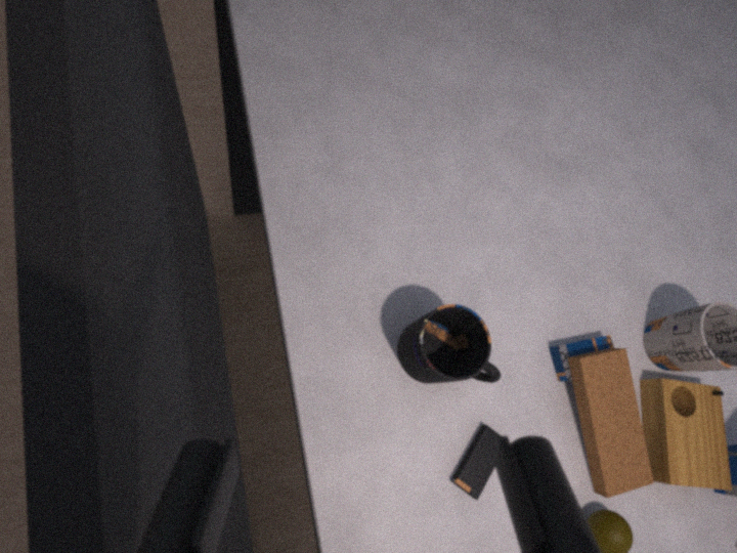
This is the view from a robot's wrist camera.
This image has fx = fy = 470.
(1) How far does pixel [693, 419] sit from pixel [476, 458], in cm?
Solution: ~25.6 cm.
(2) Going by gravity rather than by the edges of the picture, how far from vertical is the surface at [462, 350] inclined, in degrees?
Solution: ~2°.
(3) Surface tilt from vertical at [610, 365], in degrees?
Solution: ~82°.
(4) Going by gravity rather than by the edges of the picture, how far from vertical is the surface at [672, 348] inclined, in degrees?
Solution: ~3°.
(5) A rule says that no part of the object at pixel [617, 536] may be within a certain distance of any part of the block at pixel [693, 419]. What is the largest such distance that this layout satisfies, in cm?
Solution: ~6.4 cm.
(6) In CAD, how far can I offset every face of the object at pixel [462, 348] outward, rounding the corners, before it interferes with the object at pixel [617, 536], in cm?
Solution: ~17.3 cm.
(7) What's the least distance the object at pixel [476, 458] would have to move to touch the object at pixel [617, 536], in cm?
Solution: ~11.0 cm.
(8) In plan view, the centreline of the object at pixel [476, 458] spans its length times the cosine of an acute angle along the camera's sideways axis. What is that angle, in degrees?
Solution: ~55°.
